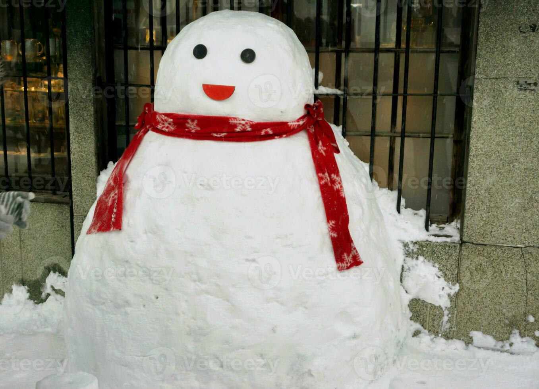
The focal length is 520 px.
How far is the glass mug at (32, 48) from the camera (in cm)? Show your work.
Edge pixels: (18, 50), (43, 50)
Real size ~ 23.3 cm
Apparent size = 43 - 18 = 25 px
Distance from the camera = focal length * real size / apparent size = 520 * 23.3 / 25 = 484.6 cm
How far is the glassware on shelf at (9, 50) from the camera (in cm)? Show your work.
Edge pixels: (9, 40), (10, 61)
Real size ~ 20.3 cm
Apparent size = sqrt((10 - 9)**2 + (61 - 40)**2) = 21 px
Distance from the camera = focal length * real size / apparent size = 520 * 20.3 / 21 = 502.7 cm
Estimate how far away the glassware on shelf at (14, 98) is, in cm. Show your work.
Edge pixels: (11, 80), (15, 121)
Real size ~ 39.0 cm
Apparent size = sqrt((15 - 11)**2 + (121 - 80)**2) = 41 px
Distance from the camera = focal length * real size / apparent size = 520 * 39.0 / 41 = 494.6 cm
